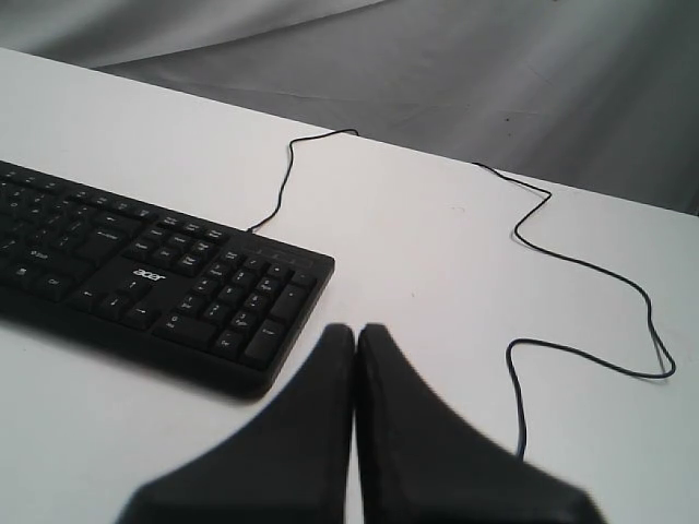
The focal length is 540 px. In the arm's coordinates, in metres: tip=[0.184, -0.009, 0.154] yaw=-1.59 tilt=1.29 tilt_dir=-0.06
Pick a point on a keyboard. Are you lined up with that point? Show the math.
Keyboard: pixel (164, 280)
Going straight down, the gripper lands: below the picture
Gap right in the picture ≈ -0.105 m
Gap up in the picture ≈ 0.208 m
Picture right, in the arm's axes = (cos(yaw), sin(yaw)) = (cos(-1.59), sin(-1.59)) = (-0.019, -1.000)
Picture up, in the arm's axes = (-sin(yaw), cos(yaw)) = (1.000, -0.019)
Move = gap right · picture right + gap up · picture up = -0.105 · (-0.019, -1.000) + 0.208 · (1.000, -0.019) = (0.210, 0.101) m
New position = tip + move = (0.184, -0.009) + (0.210, 0.101) = (0.394, 0.092) m
Distance to move = √(0.210² + 0.101²) = 0.233 m
Lined up (within 0.02 m)? 0.233 ≥ 0.02, so no
